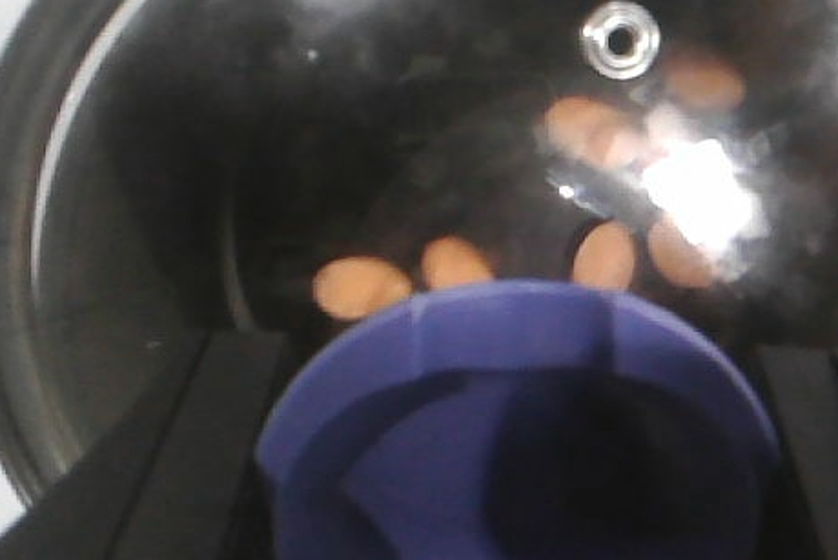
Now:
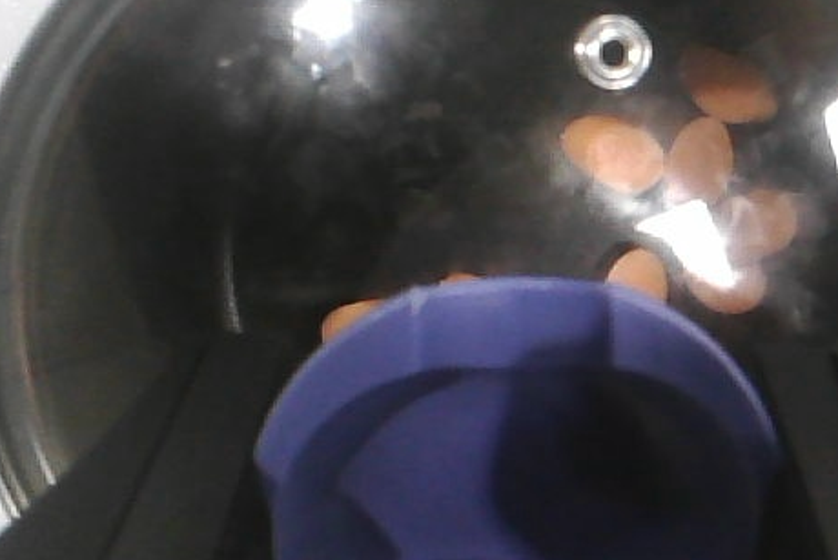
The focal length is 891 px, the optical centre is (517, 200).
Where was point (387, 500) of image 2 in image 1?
moved
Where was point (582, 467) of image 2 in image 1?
moved
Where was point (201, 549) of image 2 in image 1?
on the gripper
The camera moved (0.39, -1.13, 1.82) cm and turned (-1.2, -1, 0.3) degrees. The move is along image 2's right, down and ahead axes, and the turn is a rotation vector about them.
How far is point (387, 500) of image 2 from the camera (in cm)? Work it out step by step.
Same point in image 1: it moved, so can't triangulate
Depth by eye ~ 9.3 cm
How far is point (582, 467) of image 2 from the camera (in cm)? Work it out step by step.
Same point in image 1: it moved, so can't triangulate
Depth by eye ~ 9.4 cm
